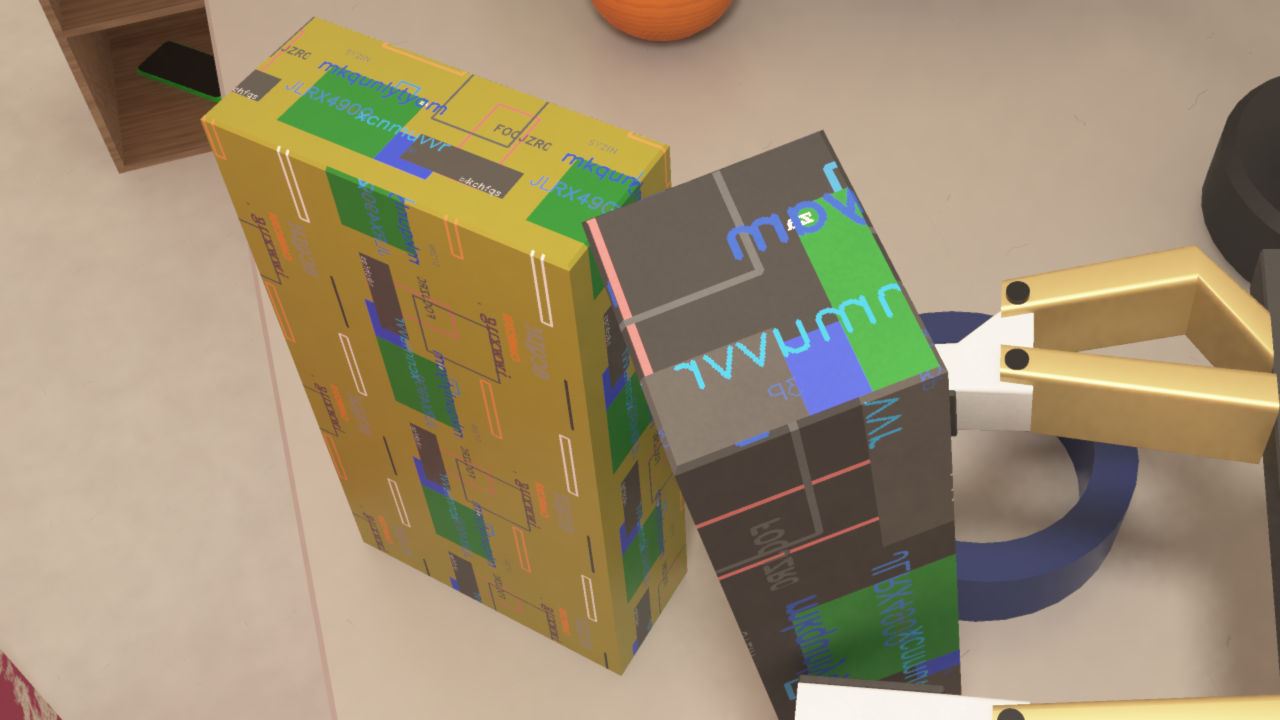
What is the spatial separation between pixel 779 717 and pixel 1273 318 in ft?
0.39

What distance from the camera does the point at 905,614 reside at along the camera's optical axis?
24.6 cm

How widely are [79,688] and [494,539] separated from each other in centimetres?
111.4

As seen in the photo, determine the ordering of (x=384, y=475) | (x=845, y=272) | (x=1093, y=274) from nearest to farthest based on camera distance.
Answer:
(x=845, y=272), (x=1093, y=274), (x=384, y=475)

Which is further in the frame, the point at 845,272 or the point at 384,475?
the point at 384,475

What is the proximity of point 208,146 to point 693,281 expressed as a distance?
1731mm

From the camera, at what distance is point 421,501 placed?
1.315 feet

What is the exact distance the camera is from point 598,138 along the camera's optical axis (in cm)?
29.9

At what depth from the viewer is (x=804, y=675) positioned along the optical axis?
24.4 centimetres

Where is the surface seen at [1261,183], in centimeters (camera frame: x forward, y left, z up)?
(48.2, -21.2, 6.0)

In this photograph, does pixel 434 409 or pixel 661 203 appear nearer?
pixel 661 203

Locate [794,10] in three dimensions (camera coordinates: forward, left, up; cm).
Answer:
(60.7, -6.7, 15.0)

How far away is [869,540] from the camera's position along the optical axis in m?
0.21

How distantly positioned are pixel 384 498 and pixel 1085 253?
269mm

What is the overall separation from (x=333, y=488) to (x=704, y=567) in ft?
0.41

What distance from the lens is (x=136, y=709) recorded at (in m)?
1.34

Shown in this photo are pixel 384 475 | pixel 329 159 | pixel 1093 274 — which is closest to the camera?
pixel 1093 274

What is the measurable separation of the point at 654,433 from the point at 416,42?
0.31 m

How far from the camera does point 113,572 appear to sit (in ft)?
4.70

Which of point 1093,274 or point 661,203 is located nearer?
point 661,203

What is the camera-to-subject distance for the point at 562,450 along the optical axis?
0.33 metres

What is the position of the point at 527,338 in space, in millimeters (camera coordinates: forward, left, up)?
(304, 24, 5)

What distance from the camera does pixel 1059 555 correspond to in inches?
16.10
